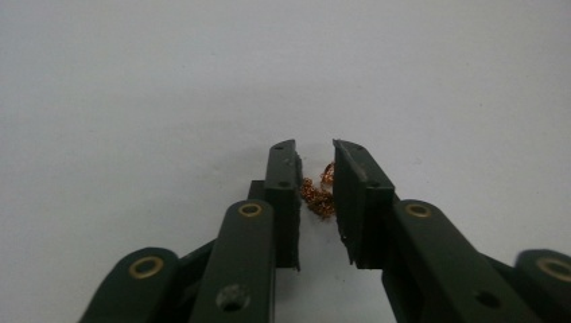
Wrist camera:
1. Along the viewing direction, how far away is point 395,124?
About 14.0cm.
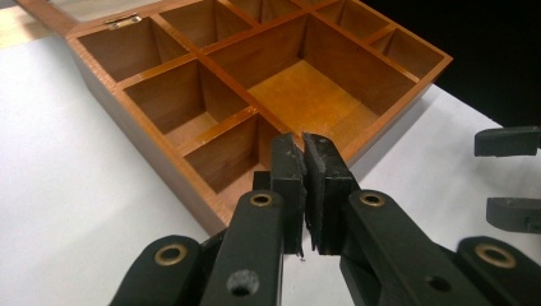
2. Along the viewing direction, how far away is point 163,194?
About 19.0cm.
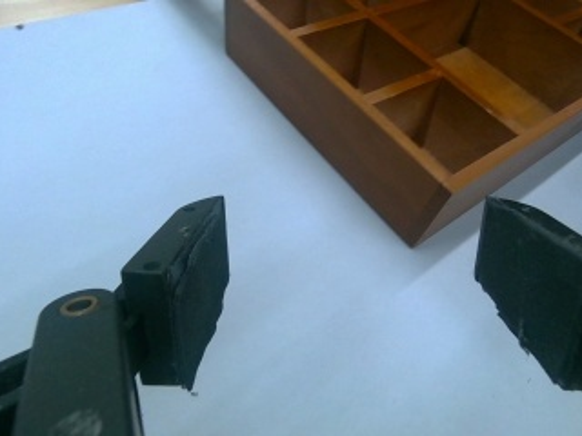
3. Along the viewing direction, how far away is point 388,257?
About 20.5cm.
